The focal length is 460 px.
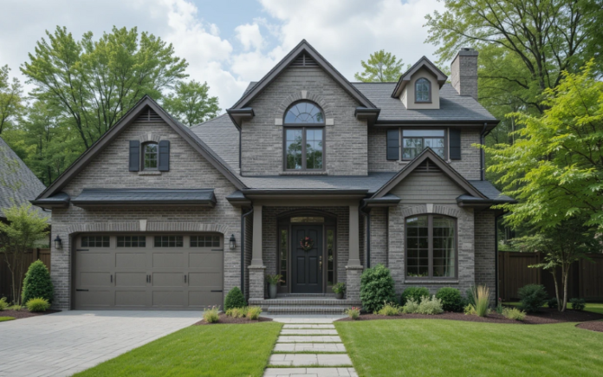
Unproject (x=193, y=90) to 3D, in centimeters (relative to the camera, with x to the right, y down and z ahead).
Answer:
(-754, -685, 3191)

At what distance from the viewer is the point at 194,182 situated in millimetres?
14344

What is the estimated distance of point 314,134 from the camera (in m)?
15.5

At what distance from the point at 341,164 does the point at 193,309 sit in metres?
6.66

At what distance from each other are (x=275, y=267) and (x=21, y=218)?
315 inches

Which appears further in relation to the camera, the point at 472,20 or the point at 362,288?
the point at 472,20

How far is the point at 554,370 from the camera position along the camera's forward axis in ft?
22.0

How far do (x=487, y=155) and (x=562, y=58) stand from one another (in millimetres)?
5569

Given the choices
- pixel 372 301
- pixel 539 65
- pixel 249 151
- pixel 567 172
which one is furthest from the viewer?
pixel 539 65

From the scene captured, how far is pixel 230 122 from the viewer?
1864cm

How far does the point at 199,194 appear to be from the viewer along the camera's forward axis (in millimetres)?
13875

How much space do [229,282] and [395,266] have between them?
5.03 meters

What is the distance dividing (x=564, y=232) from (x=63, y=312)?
15.3m

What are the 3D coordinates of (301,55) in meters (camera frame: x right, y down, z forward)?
(0.01, -4.52, 15.56)

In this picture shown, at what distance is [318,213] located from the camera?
15523 mm

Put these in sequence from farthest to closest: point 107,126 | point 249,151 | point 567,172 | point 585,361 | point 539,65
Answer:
point 107,126 > point 539,65 > point 249,151 > point 567,172 > point 585,361

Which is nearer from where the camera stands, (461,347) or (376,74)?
(461,347)

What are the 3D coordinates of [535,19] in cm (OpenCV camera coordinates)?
(1004, -724, 1955)

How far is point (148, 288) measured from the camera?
14.3 m

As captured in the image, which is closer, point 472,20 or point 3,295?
point 3,295

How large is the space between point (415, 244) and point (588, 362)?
6.75m

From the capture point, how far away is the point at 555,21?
1977 cm

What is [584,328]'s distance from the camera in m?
10.8
